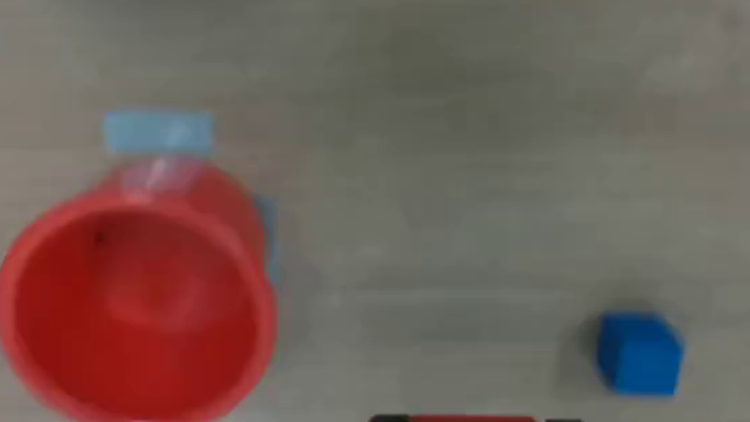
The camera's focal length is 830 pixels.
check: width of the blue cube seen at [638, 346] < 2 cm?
nope

